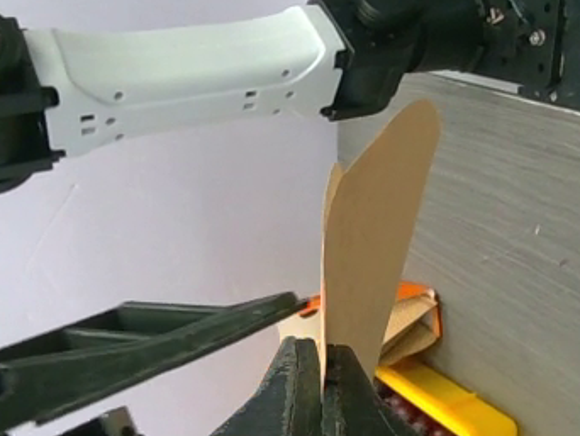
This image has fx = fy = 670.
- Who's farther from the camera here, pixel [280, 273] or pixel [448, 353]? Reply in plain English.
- Of pixel [280, 273] and pixel [448, 353], the one with the larger depth is pixel [280, 273].
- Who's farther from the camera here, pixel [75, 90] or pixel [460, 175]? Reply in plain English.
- Of pixel [75, 90] and pixel [460, 175], the one with the larger depth is pixel [460, 175].
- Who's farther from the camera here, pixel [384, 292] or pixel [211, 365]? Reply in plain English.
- Of pixel [384, 292] and pixel [211, 365], the one with the larger depth is pixel [211, 365].
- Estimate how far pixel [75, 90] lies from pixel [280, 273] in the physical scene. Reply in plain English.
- distance from pixel [280, 273] to pixel [75, 90] is roughly 540 millimeters
